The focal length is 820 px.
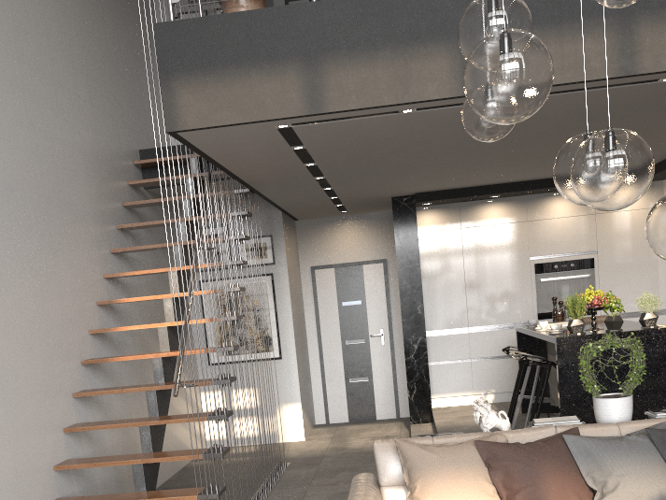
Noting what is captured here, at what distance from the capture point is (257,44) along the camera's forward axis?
4.91m

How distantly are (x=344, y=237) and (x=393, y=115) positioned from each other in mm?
5571

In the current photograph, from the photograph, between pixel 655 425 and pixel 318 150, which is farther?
pixel 318 150

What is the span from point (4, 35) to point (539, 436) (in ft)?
14.1

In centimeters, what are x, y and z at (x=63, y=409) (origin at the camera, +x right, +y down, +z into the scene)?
(-192, 112, 570)

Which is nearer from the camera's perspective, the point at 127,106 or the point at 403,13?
the point at 403,13

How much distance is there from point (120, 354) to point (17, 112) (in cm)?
222

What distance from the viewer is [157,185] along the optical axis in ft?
27.4

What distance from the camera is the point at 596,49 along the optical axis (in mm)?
4751

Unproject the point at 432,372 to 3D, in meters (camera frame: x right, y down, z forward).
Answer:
(1.16, 1.40, 9.40)

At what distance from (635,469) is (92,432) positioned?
13.3ft

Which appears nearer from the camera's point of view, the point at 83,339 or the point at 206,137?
the point at 206,137

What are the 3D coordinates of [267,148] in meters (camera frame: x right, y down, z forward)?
(-0.44, -0.67, 5.72)

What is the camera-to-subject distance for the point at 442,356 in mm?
9408

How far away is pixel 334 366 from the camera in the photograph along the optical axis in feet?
34.6

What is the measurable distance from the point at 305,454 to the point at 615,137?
6.58m

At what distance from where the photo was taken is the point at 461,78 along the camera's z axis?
4.81 m

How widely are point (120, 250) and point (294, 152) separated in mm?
2034

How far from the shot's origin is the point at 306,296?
1065 cm

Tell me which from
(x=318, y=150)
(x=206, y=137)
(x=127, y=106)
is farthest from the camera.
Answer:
(x=127, y=106)

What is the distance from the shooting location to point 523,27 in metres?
2.51

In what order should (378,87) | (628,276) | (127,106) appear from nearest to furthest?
(378,87) < (127,106) < (628,276)

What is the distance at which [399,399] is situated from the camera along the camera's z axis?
10.5 m
